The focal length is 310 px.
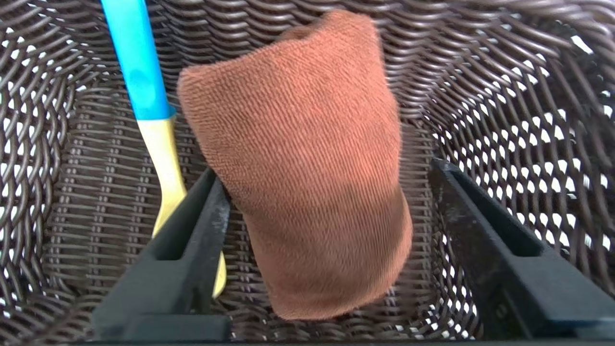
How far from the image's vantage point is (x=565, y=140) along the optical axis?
138 mm

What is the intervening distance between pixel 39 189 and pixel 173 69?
0.100m

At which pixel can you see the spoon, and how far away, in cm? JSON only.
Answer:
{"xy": [158, 140], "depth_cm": 13.9}

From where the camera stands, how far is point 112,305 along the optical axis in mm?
67

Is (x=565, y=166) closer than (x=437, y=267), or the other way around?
(x=565, y=166)

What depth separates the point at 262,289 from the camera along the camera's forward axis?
18.5 centimetres

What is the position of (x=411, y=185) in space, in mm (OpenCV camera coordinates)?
(69, 7, 205)

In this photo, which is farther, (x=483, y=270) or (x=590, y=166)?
(x=590, y=166)

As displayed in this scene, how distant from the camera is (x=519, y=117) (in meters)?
0.159

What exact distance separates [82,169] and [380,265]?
18.0 cm

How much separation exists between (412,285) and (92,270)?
190 mm

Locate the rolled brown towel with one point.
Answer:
(307, 164)

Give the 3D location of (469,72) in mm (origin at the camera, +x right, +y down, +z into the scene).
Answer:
(88, -56, 167)

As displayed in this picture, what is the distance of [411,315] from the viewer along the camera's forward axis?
0.188 m

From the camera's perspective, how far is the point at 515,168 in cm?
16.0

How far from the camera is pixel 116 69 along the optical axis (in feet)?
0.625

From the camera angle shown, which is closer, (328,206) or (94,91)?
(328,206)

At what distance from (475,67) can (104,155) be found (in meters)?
0.220

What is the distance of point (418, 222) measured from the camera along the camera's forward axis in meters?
0.200
